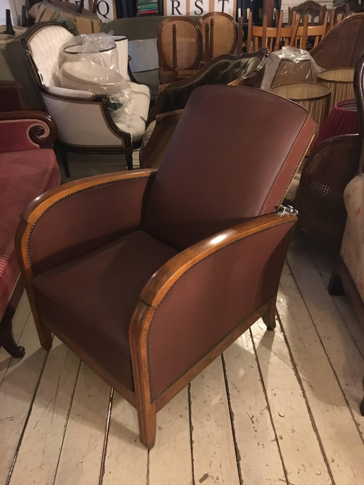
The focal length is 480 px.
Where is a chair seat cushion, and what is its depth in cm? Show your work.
Location: (102, 298)
Edges: (77, 344), (138, 231)
Span in the image = √((138 − 77)² + (344 − 231)²) = 128 px
Physical span ≈ 44.5 cm
Distance from the camera = focal length × physical span ÷ span in the image = 480 × 44.5 ÷ 128 = 166.9 cm
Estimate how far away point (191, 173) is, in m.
1.780
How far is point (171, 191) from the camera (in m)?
1.835
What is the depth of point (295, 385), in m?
1.853
